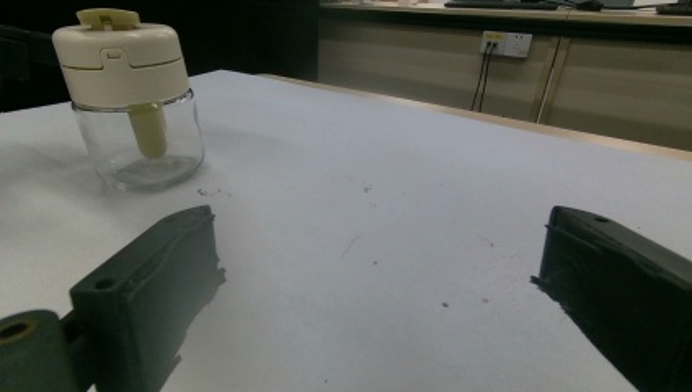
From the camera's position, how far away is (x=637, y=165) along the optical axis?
12.97 inches

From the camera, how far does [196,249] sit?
0.081 m

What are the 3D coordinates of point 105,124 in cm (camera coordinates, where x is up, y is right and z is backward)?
(5.0, -17.1, -25.0)

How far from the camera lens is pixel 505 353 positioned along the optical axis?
15.8 centimetres

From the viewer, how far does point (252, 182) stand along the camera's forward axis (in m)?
0.293

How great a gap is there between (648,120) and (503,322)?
54.78 inches

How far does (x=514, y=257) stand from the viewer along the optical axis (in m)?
0.215

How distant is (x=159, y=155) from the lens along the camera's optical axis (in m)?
0.272

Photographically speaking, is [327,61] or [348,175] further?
[327,61]

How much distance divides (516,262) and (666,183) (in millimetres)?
198

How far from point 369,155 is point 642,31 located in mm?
1289

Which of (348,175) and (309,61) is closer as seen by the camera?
(348,175)

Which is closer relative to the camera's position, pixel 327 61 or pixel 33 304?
pixel 33 304

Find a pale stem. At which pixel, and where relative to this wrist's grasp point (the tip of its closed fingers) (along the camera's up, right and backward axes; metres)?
(149, 129), offset (0.055, -0.153, -0.148)

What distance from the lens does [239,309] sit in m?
0.180

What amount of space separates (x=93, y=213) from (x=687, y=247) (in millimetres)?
401

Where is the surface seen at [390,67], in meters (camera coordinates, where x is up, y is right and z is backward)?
(0.570, 0.203, -1.581)

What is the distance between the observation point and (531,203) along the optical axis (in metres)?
0.268
